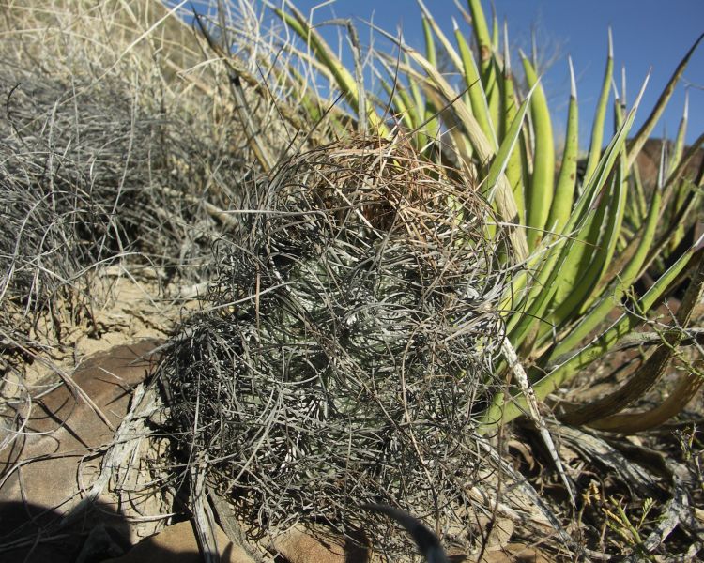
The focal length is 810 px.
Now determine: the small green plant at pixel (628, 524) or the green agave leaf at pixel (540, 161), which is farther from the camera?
I'd go with the green agave leaf.
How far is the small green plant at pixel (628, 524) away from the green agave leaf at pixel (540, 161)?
roughly 26.9 cm
